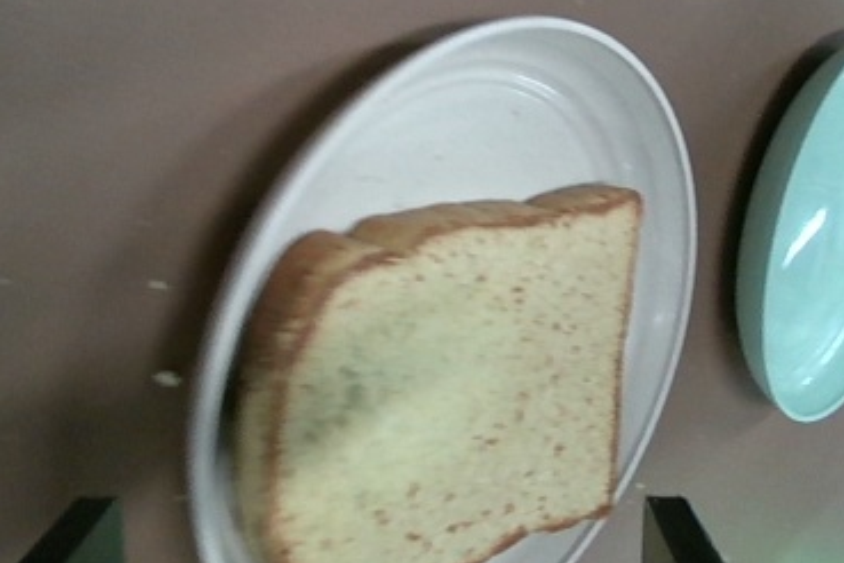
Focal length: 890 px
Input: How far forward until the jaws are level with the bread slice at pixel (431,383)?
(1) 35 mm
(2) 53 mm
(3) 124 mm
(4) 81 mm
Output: (4) 81 mm
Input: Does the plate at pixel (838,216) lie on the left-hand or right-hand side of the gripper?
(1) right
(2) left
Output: (1) right
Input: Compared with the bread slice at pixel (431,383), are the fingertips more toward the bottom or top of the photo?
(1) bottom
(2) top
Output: (1) bottom
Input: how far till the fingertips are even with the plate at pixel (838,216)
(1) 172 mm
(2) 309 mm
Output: (2) 309 mm
